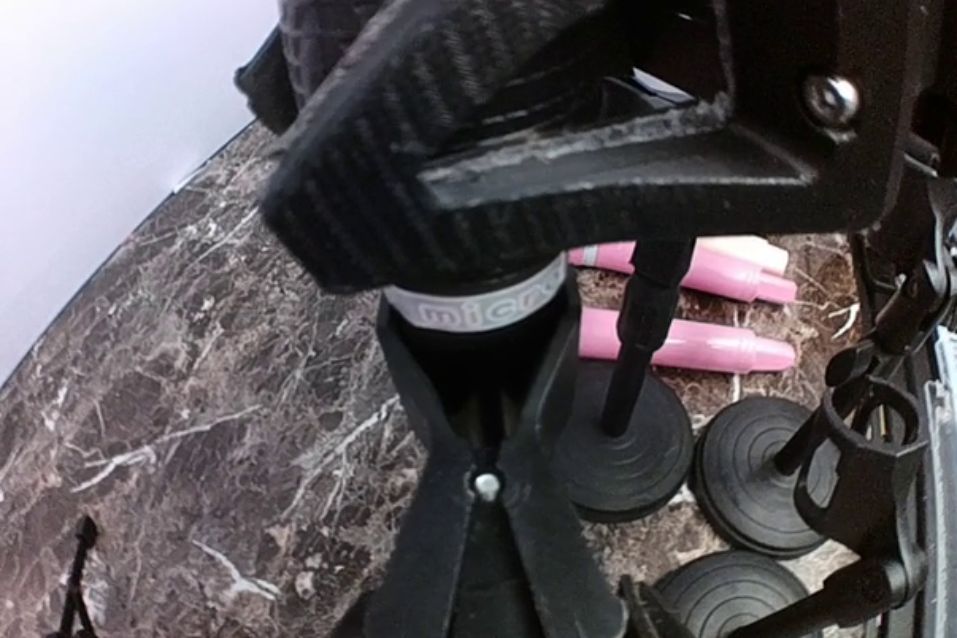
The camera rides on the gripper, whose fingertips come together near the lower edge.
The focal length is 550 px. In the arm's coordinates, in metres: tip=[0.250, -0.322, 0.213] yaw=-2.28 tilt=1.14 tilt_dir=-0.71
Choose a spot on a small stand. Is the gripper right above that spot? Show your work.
Small stand: at (626, 446)
Going straight down, the gripper lands at: (507, 611)
Gap right in the picture ~ 0.073 m
Gap up in the picture ~ 0.130 m
Picture right, in the arm's axes = (cos(yaw), sin(yaw)) = (cos(-2.28), sin(-2.28)) = (-0.651, -0.759)
Picture up, in the arm's axes = (-sin(yaw), cos(yaw)) = (0.759, -0.651)
Move = gap right * picture right + gap up * picture up = 0.073 * (-0.651, -0.759) + 0.130 * (0.759, -0.651) = (0.051, -0.140) m
Target = tip + move = (0.250, -0.322) + (0.051, -0.140) = (0.301, -0.462) m
Length of the move = sqrt(0.051**2 + (-0.140)**2) = 0.149 m
Lined up (within 0.02 m)? 0.149 >= 0.02, so no
